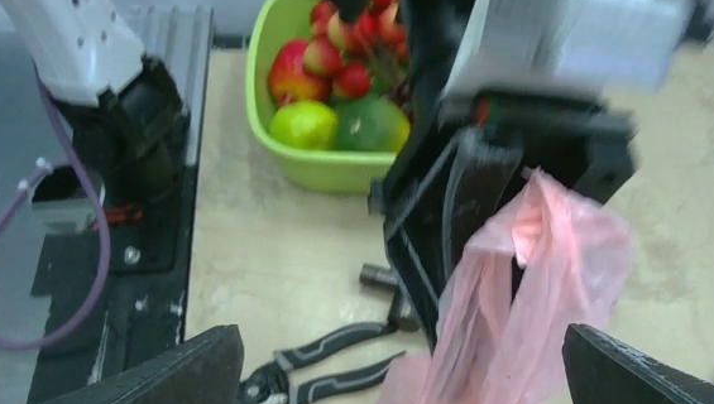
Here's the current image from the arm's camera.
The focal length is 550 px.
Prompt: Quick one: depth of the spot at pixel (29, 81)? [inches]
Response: 26.0 in

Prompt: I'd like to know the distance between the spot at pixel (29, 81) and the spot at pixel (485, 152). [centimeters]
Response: 63.9 cm

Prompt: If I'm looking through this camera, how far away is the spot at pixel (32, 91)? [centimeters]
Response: 65.1 cm

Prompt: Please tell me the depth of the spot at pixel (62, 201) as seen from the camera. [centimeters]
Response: 52.6 cm

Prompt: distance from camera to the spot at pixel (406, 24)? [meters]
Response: 0.261 m

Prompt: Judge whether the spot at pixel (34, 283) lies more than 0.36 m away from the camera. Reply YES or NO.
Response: YES

